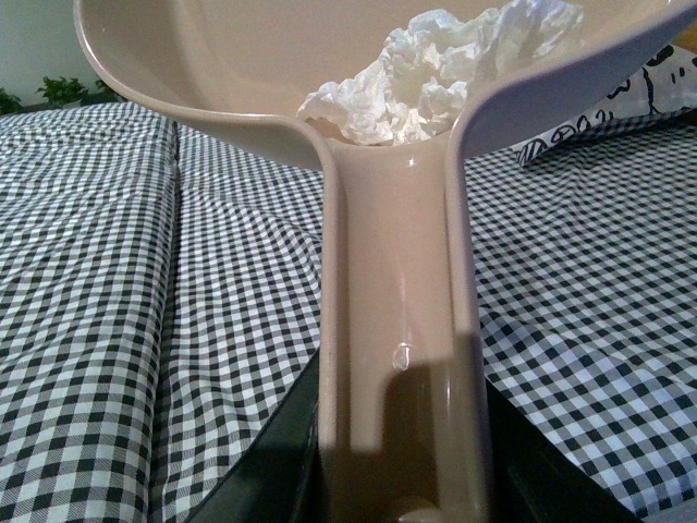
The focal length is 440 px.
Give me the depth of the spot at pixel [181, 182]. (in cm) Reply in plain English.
Looks like 94.2 centimeters.

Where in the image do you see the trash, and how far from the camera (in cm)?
[435, 76], 12.8 centimeters

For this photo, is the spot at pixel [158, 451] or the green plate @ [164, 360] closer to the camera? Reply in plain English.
I don't see the green plate anywhere in the frame.

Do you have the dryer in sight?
no

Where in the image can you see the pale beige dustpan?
[399, 327]

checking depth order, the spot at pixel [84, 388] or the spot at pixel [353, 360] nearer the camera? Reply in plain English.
The nearer one is the spot at pixel [353, 360].

